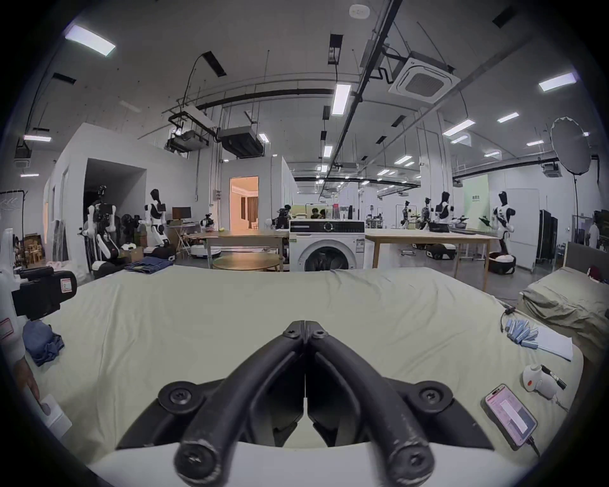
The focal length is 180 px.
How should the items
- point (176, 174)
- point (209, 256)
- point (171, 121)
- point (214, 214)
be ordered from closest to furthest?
point (209, 256) < point (171, 121) < point (176, 174) < point (214, 214)

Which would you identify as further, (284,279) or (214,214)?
(214,214)

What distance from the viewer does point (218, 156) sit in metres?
5.666

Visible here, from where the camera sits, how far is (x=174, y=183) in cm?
454.3

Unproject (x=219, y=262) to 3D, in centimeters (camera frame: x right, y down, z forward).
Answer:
(-86.7, 19.2, 171.3)

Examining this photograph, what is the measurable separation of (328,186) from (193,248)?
6.094 meters

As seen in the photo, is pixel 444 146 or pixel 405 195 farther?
pixel 405 195

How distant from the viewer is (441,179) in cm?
497.9

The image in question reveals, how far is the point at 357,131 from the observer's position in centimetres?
746.5

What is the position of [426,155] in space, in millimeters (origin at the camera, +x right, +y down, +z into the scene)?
(4479, -3255, 5136)

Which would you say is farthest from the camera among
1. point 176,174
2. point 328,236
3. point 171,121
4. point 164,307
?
point 176,174

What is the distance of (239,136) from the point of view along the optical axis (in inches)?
178.33

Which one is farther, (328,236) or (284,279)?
(328,236)

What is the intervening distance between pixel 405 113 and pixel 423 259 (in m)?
5.975

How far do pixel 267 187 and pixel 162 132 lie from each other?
455.8 cm

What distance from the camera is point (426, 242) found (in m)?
1.296

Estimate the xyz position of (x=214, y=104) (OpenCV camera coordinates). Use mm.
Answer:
(-2097, -3263, 3054)

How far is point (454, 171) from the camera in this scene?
5.662m

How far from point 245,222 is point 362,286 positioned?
672.2cm

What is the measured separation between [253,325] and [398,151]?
29.926 feet

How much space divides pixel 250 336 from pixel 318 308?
240 mm

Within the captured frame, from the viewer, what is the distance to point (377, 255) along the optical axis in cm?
139.9

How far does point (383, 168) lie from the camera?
24.780 feet
